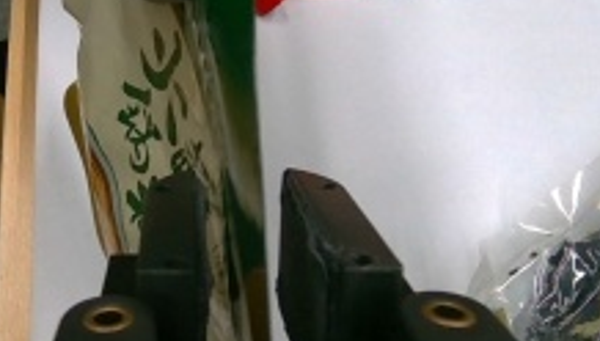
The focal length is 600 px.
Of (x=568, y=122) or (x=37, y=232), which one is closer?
(x=37, y=232)

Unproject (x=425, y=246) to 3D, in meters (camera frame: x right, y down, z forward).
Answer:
(0.048, 0.030, 0.249)

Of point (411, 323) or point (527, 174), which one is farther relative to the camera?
point (527, 174)

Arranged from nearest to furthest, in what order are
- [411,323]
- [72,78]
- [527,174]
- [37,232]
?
[411,323], [37,232], [72,78], [527,174]

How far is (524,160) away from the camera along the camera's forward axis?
0.276 m

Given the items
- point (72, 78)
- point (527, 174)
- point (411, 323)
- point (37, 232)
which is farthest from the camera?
point (527, 174)

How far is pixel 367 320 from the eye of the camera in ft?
0.259

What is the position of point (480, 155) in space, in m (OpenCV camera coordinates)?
(0.075, -0.006, 0.273)

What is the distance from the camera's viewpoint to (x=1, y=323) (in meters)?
0.204

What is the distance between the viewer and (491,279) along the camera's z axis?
244 mm

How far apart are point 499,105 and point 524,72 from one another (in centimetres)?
2.4

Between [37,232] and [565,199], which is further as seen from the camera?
[565,199]

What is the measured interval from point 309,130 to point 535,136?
0.100 m

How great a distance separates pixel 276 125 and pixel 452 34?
99 mm

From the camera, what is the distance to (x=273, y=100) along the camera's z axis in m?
0.262

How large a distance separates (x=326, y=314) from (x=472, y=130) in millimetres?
212

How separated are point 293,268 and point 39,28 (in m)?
0.212

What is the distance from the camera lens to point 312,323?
85 millimetres

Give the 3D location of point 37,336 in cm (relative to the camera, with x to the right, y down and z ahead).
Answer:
(-9.4, 6.0, 20.1)

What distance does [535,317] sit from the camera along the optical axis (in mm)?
232

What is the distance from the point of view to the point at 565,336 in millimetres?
231

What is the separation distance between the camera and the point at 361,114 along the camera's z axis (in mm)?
269

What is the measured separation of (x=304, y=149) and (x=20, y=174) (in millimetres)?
120
